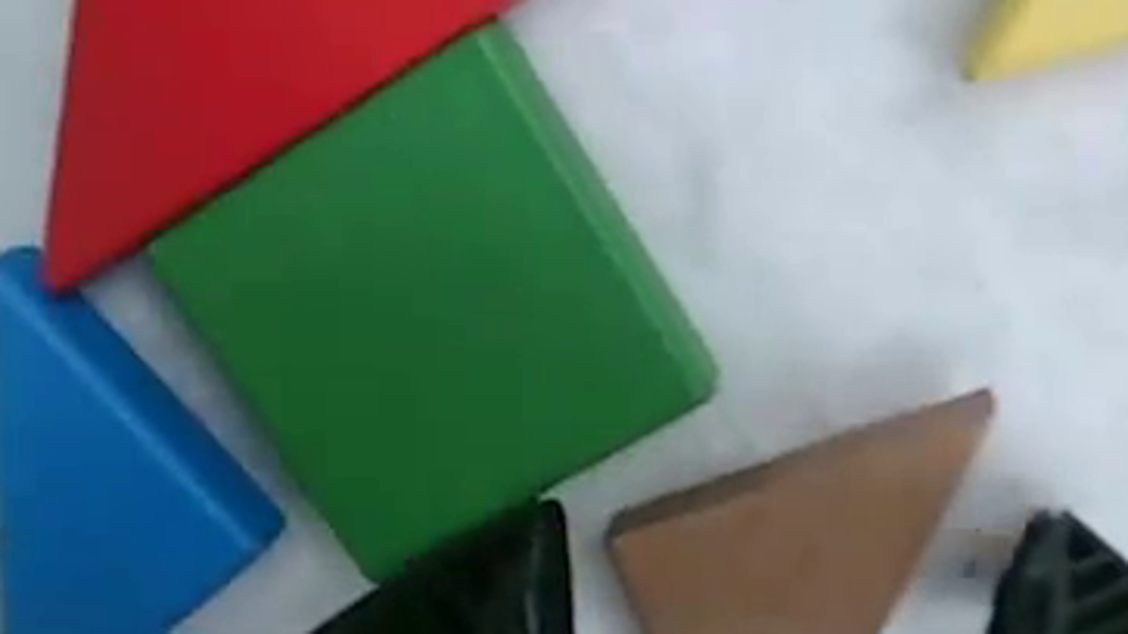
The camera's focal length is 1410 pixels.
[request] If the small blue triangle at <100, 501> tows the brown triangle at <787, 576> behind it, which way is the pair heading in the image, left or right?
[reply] Left
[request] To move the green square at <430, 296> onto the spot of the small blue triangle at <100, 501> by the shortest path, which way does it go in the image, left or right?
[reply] Left
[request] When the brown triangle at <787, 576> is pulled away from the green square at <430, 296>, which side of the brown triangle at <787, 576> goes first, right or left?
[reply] Right
